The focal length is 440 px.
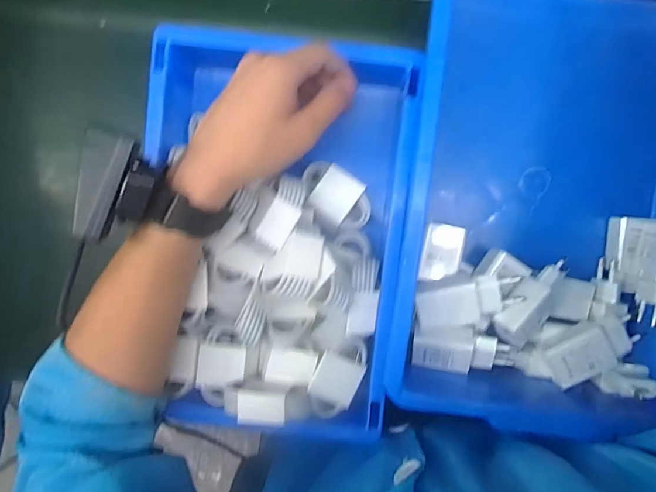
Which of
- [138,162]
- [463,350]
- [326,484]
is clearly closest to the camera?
[138,162]

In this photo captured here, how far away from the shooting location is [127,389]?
30.6 centimetres

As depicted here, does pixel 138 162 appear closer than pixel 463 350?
Yes

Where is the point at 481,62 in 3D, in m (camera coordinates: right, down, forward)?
(0.130, -0.156, 0.364)

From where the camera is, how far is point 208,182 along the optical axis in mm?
282

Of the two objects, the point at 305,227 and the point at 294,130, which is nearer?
the point at 294,130

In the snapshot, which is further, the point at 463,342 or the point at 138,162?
the point at 463,342

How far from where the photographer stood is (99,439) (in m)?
0.30

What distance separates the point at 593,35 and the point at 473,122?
11.6cm

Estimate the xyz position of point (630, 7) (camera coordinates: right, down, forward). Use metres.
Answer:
(0.240, -0.189, 0.336)

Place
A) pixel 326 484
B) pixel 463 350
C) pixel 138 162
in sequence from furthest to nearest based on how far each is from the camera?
pixel 463 350, pixel 326 484, pixel 138 162

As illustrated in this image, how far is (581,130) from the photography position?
37.9cm

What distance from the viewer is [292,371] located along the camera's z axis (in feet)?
1.19

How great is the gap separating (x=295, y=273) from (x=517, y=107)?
0.814ft

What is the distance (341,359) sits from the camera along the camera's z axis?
35.1 cm

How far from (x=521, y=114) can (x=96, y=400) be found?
1.326 ft

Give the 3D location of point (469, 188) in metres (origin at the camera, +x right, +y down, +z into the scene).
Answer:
(0.129, -0.053, 0.394)

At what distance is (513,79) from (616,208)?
146mm

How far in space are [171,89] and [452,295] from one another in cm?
27.5

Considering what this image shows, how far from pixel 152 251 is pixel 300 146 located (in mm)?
121

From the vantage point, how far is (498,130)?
0.39 meters

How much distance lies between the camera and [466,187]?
394 millimetres

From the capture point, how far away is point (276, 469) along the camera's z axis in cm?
34.5
